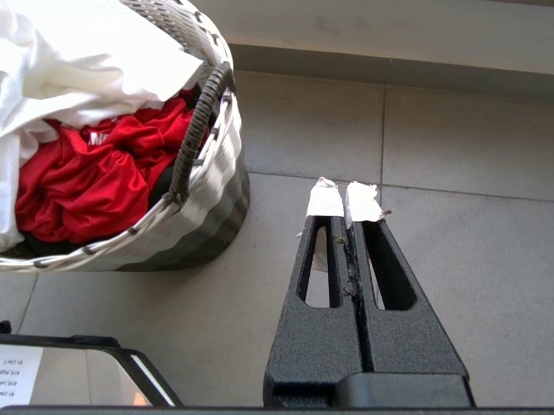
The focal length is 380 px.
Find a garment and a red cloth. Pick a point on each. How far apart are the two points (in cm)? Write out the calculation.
Garment: pixel (67, 60), depth ≈ 32.4 cm
Red cloth: pixel (88, 182), depth ≈ 34.1 cm
Difference across the image ≈ 10.3 cm
Depth difference = 34.1 − 32.4 = 1.7 cm
Straight-line distance = √(difference across the image² + depth difference²) = √(10.3² + 1.7²) = 10.4 cm
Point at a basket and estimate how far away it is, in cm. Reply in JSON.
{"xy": [185, 230], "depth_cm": 43.9}
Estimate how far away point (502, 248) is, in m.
0.694
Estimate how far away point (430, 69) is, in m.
0.749
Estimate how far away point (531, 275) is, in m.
0.680
